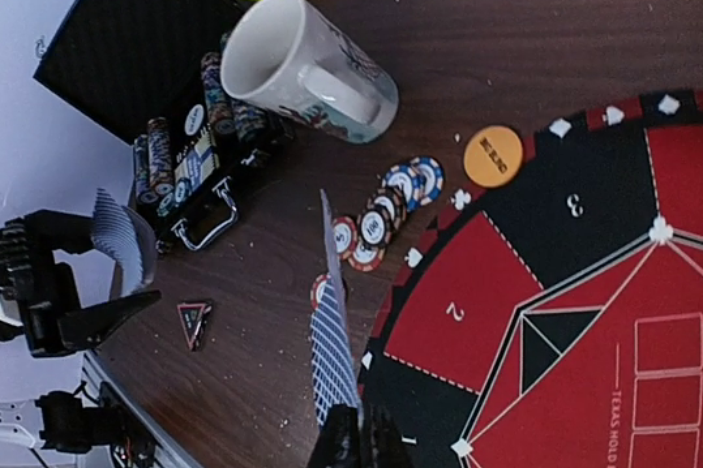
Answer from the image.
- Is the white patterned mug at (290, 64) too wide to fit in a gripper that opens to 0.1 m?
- nope
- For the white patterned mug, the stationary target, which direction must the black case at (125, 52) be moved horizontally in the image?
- right
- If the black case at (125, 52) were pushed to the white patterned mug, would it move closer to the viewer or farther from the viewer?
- closer
